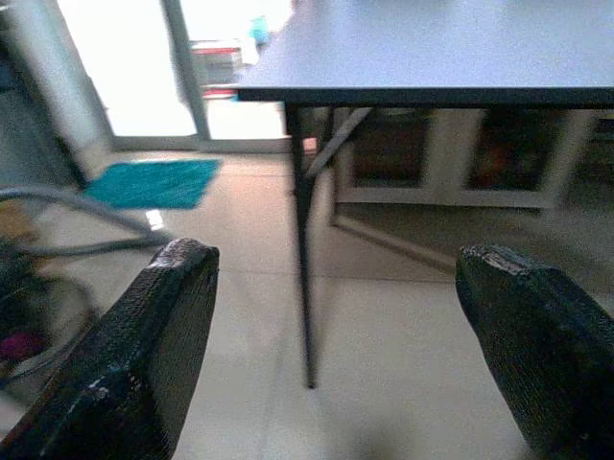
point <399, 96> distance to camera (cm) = 41
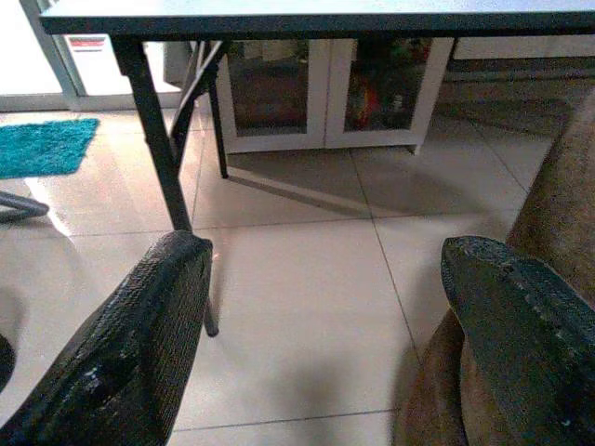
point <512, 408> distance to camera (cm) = 7
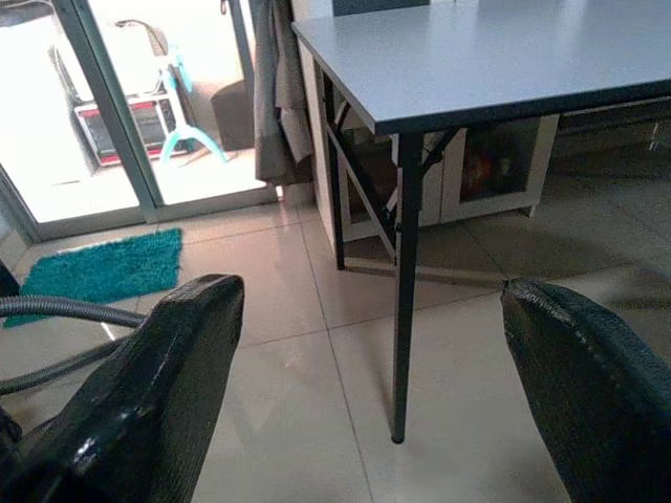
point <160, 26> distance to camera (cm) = 123
